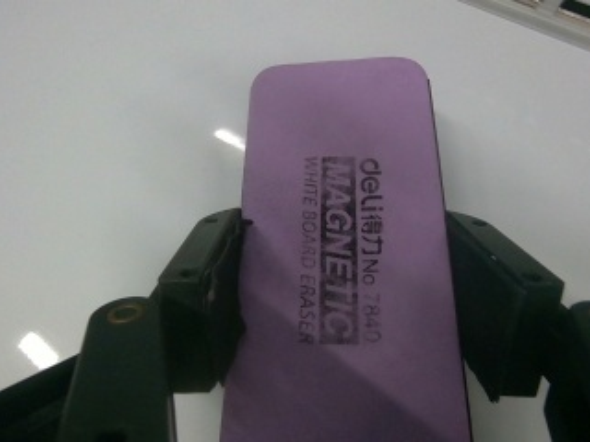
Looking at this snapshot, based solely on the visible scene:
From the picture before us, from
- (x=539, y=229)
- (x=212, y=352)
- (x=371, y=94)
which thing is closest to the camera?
(x=212, y=352)

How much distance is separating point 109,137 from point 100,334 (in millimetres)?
105

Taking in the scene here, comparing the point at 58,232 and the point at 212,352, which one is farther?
the point at 58,232

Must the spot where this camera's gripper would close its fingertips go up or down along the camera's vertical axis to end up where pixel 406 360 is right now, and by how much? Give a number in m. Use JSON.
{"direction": "down", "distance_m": 0.018}

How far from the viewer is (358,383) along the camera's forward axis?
7.5 cm

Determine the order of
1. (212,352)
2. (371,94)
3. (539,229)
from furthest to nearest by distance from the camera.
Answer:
(539,229) > (371,94) > (212,352)

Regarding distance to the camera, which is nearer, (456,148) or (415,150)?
(415,150)

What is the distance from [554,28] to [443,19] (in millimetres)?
40

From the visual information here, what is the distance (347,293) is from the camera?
0.08 m

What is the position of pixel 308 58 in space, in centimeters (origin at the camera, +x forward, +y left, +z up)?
(15.3, -0.5, 6.2)

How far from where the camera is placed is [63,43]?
166 millimetres

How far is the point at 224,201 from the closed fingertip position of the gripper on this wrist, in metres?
0.04

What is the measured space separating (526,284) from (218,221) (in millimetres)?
61

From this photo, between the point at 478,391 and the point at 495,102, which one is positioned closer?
the point at 478,391

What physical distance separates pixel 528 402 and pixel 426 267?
0.194 ft

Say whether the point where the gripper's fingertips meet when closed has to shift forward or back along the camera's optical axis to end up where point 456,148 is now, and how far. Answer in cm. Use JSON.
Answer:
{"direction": "forward", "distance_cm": 2.2}

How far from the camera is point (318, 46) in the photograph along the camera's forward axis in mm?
154

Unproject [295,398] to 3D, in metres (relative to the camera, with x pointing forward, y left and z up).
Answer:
(0.076, 0.000, -0.034)

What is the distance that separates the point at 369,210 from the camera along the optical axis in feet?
0.28

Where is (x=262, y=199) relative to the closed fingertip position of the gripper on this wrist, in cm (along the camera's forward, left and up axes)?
(-2.3, 1.7, 1.3)

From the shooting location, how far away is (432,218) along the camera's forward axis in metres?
0.08

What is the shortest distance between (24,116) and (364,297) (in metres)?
0.15

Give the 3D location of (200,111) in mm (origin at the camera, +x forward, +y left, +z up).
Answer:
(147, 35, 40)

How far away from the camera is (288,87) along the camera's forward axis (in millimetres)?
98

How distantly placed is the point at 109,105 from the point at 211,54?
44mm

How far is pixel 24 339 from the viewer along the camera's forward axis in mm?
122

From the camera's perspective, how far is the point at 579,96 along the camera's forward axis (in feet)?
0.45
